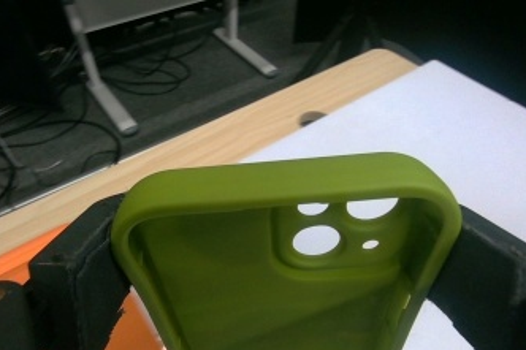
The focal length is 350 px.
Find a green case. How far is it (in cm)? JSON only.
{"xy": [268, 312], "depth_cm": 9.9}
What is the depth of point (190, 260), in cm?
8.5
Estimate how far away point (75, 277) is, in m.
0.064
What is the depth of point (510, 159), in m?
0.416
